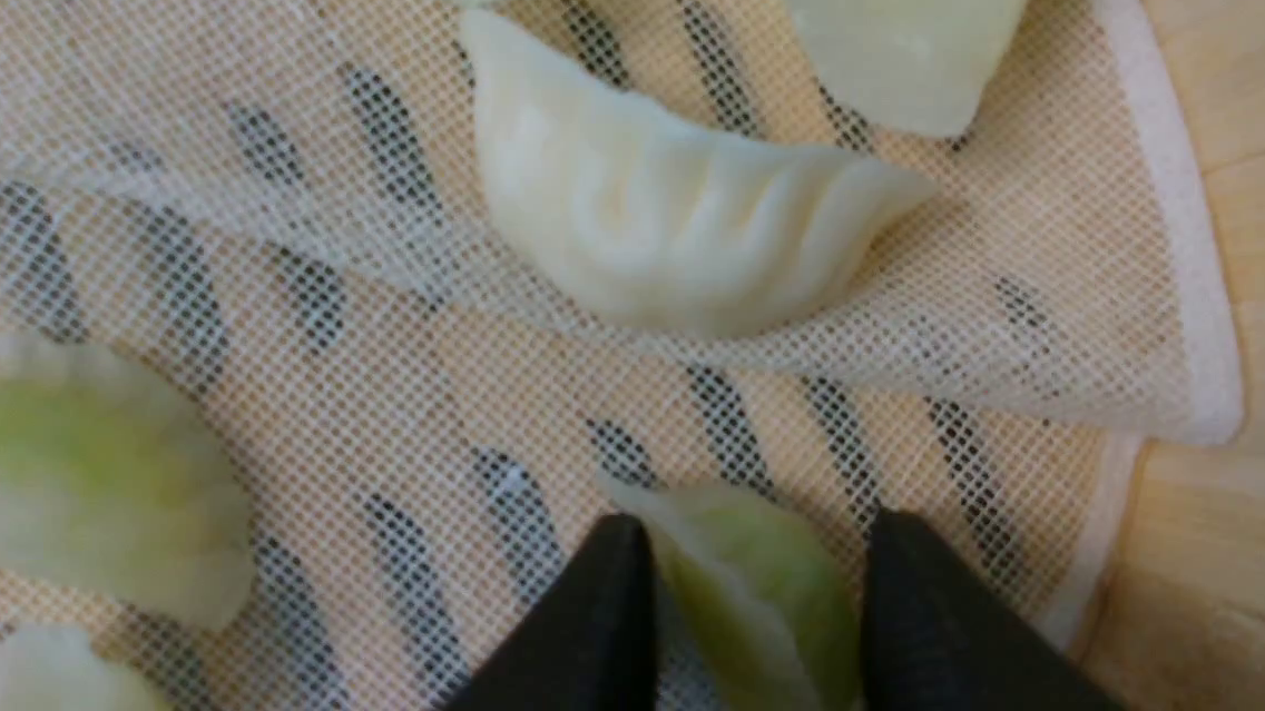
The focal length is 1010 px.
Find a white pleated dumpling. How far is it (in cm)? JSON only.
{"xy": [669, 220], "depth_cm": 10.7}
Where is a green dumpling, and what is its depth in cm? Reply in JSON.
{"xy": [760, 583], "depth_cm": 10.3}
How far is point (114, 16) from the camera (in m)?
0.11
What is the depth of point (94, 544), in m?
0.10
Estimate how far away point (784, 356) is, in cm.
11.5
